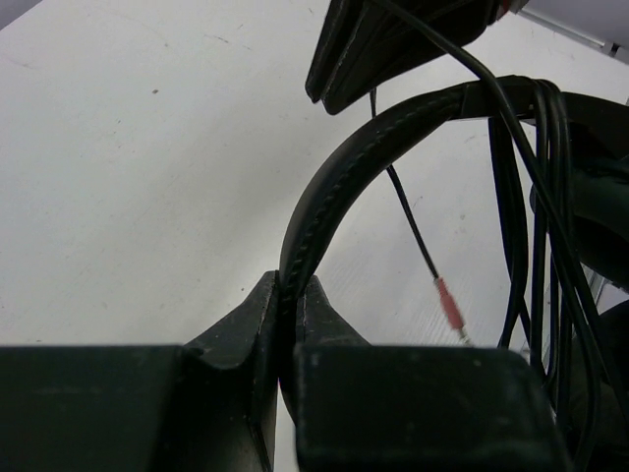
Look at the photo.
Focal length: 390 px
What is the true 3D distance from the pinkish plug at <449, 302> to the headphones at <393, 129>? Report lengths in inches.
Approximately 11.7 inches.
is the surface at <38, 273> nearer to camera compared to the headphones at <393, 129>
No.
How much distance separates the camera from the pinkish plug at <449, 302>? Report lengths in inches.
Approximately 14.8 inches.
How far away does the surface at <410, 218> sit from the point where this was shot? Report lengths in inches.
Approximately 16.0 inches.
Distance of the surface at <599, 34> from the lens? Report lengths in inches.
Approximately 20.6 inches.
